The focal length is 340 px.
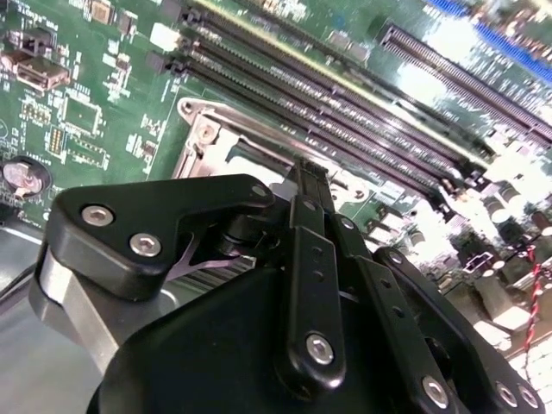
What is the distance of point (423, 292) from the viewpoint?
4.29 inches

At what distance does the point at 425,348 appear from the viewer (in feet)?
0.253

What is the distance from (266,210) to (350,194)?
0.075m

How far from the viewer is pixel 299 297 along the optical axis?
0.243 feet

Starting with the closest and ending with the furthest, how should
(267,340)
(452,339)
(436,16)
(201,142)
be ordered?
(267,340), (452,339), (436,16), (201,142)

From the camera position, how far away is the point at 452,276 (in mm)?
204

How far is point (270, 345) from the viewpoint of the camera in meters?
0.068

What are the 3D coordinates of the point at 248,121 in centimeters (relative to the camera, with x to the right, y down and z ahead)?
(-1.2, -3.8, 15.7)

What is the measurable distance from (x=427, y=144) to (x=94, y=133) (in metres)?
0.159

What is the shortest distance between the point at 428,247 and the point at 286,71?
0.386ft

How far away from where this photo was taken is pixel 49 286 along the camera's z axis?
3.01 inches

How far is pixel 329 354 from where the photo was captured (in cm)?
6.4

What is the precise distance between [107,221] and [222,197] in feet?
0.117

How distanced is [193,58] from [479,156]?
0.130 m

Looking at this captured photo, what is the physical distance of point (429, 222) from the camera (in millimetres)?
183

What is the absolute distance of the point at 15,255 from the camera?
193 millimetres

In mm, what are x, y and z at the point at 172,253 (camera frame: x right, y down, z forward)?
(-23, 11, 76)

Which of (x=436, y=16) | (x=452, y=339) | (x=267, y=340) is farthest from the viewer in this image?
(x=436, y=16)

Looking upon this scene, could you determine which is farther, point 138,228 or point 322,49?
point 322,49

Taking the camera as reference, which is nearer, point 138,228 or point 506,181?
point 138,228

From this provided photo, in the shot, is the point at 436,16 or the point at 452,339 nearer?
the point at 452,339

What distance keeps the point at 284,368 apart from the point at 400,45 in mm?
121

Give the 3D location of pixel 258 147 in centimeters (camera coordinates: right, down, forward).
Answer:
(-0.8, -2.7, 16.0)
